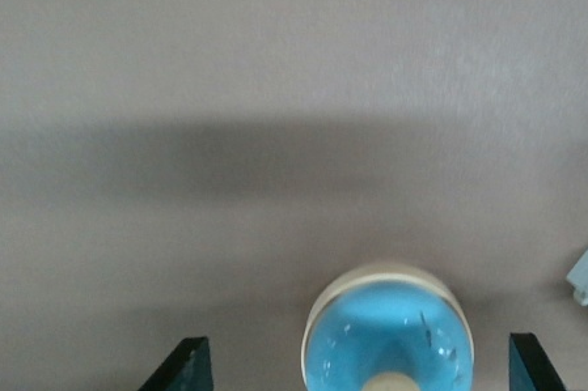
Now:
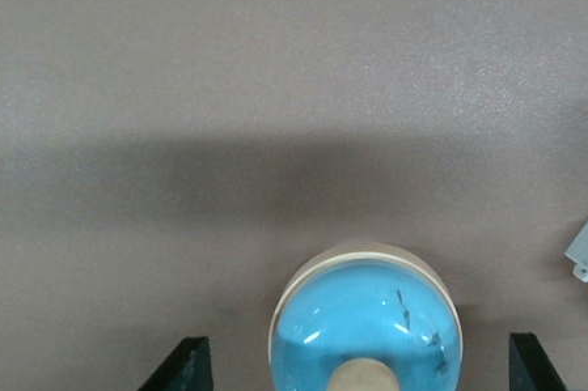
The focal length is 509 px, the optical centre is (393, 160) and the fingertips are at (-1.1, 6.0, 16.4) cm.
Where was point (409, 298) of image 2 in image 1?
[430, 318]
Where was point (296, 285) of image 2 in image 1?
[328, 302]
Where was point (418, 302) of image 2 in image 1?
[438, 321]
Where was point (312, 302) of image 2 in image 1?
[343, 320]
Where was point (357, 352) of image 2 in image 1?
[386, 366]
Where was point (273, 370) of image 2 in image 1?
[306, 377]
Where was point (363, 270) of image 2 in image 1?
[388, 291]
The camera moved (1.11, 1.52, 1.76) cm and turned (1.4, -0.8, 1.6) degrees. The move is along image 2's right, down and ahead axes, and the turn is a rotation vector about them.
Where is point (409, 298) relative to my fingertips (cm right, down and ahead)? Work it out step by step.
Same point in image 1: (430, 318)
Lens distortion: small
Corrected for the turn = (430, 318) rotated by (-1.4, 0.8, -1.6) degrees = (442, 331)
Disparity in x = 442 - 409 = 33 px
Pixels from centre = 442 - 393 = 49 px
Depth = (focal length · move right - pixels from centre · move ahead) / disparity = (509 · 1.11 - 49 · 1.76) / 33 = (564.99 - 86.24) / 33 = 478.75 / 33 = 14.5 cm
Right of the camera = (x - centre x) · depth / focal length = (409 - 393) · 14.5 / 509 = 0.5 cm
Down from the camera = (y - centre y) · depth / focal length = (298 - 160) · 14.5 / 509 = 3.9 cm
From the fingertips = (right, down, depth) - fingertips = (0.5, 3.9, 14.5) - (-1.1, 6.0, 16.4) = (1.6, -2.1, -1.9) cm
Between the fingers? no
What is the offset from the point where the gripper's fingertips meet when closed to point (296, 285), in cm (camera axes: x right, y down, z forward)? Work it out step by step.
Same point in image 1: (328, 302)
Lens distortion: small
Corrected for the turn = (328, 302) rotated by (-1.4, 0.8, -1.6) degrees = (339, 317)
Disparity in x = 339 - 296 = 43 px
Pixels from centre = 339 - 393 = -54 px
Depth = (focal length · move right - pixels from centre · move ahead) / disparity = (509 · 1.11 - (-54) · 1.76) / 43 = (564.99 - (-95.04)) / 43 = 660.03 / 43 = 15.3 cm
Right of the camera = (x - centre x) · depth / focal length = (296 - 393) · 15.3 / 509 = -2.9 cm
Down from the camera = (y - centre y) · depth / focal length = (285 - 160) · 15.3 / 509 = 3.8 cm
From the fingertips = (right, down, depth) - fingertips = (-2.9, 3.8, 15.3) - (-1.1, 6.0, 16.4) = (-1.8, -2.2, -1.1) cm
Between the fingers? no
